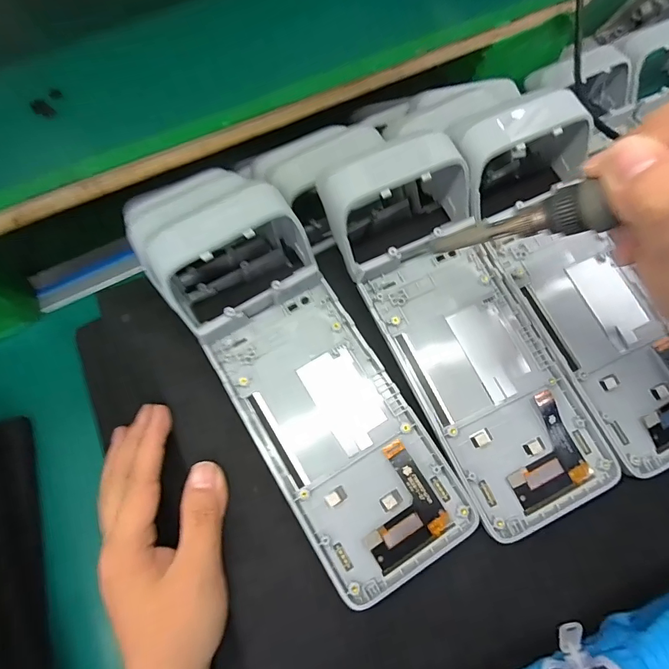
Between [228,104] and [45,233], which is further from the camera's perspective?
[228,104]

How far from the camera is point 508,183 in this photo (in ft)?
1.011

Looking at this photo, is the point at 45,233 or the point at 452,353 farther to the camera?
the point at 45,233

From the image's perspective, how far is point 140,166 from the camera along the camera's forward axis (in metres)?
0.281

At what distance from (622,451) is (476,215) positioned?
154 mm

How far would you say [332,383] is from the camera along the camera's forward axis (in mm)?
239

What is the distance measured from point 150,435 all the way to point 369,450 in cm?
12.1

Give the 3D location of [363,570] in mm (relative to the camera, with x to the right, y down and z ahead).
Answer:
(14, 117, 211)

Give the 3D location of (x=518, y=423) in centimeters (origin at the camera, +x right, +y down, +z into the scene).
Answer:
(10.1, 4.9, 23.3)

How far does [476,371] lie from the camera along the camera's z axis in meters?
0.242

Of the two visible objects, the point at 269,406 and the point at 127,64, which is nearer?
the point at 269,406

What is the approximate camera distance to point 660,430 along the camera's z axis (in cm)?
23.2

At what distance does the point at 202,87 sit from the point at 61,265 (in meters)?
0.226

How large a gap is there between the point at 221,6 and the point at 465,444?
0.469 metres

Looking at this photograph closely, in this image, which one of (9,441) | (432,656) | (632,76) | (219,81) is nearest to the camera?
(432,656)

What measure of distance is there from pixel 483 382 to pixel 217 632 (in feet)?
0.619

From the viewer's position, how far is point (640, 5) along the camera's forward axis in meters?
0.428

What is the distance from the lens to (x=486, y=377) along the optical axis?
241mm

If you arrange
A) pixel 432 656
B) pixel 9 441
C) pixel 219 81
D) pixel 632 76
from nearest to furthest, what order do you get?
pixel 432 656
pixel 9 441
pixel 632 76
pixel 219 81

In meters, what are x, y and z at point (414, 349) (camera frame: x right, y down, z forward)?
(0.046, 0.009, 0.246)

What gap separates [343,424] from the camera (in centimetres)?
23.3

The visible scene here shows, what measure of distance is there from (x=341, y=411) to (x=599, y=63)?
1.233 feet

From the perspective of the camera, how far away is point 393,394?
0.236 meters
